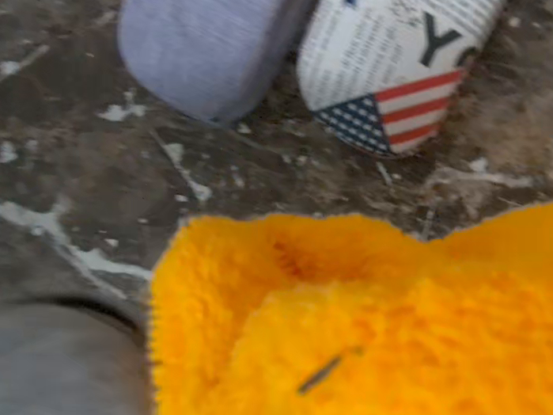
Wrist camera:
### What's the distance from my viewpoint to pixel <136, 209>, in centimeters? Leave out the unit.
29.4

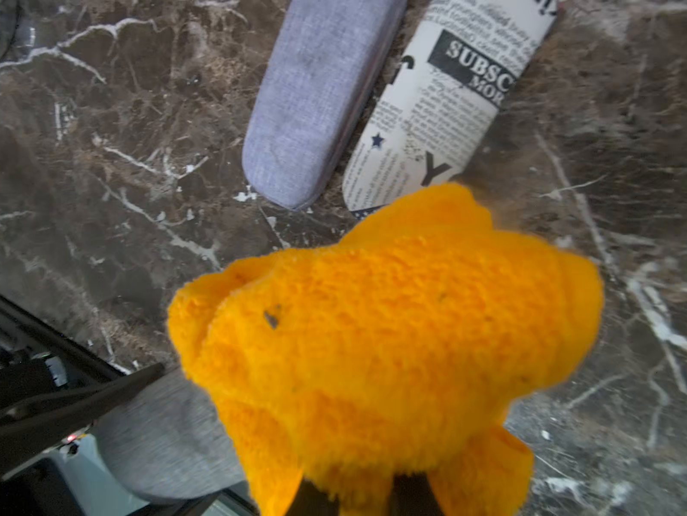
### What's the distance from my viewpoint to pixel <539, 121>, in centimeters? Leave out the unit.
16.0

